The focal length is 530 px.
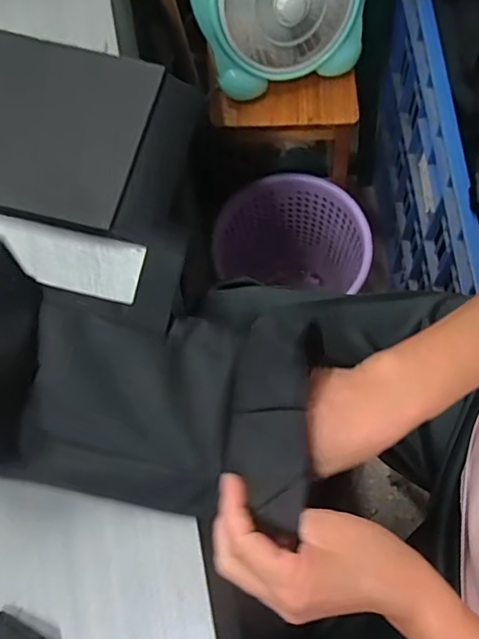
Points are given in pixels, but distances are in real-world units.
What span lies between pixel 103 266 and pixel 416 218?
706 mm

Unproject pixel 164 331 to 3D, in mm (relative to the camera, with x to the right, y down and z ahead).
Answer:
(-46, 15, 376)

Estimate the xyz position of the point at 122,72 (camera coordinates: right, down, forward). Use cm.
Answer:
(-8.7, -18.9, 51.1)

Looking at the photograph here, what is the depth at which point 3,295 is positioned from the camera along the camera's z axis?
343mm

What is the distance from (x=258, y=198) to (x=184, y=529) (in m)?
0.75

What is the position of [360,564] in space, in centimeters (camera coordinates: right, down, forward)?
(7.2, 14.6, 28.2)

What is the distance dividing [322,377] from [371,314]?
136mm

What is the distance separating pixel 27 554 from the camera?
376 millimetres

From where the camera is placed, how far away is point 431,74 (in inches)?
32.48

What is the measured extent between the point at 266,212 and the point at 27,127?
1.969ft

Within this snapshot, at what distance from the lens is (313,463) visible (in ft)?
1.13

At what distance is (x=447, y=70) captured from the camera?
0.78 meters

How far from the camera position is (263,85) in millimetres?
876

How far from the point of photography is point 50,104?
513mm

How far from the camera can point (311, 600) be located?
10.67 inches

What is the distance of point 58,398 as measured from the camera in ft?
1.13

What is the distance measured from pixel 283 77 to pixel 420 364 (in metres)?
0.66
